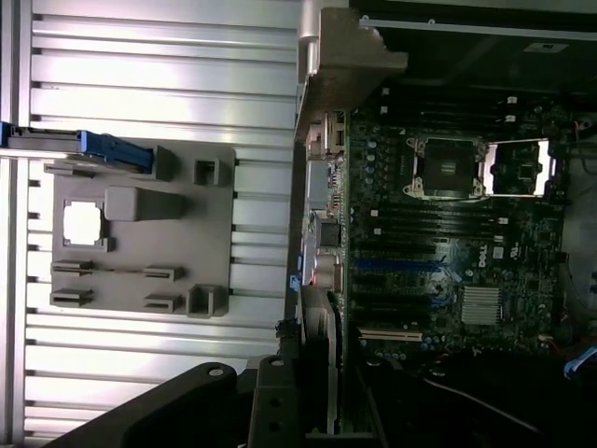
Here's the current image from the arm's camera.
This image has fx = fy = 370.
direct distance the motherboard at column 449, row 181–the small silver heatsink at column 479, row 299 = 14 centimetres.
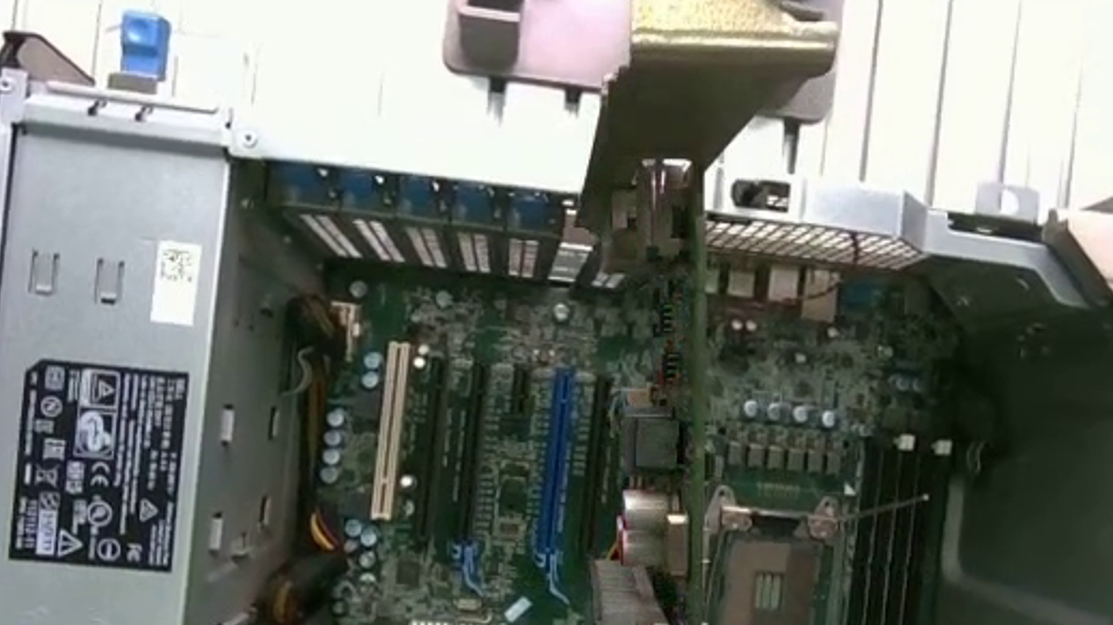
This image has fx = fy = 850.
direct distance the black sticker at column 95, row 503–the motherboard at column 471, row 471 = 18 centimetres.
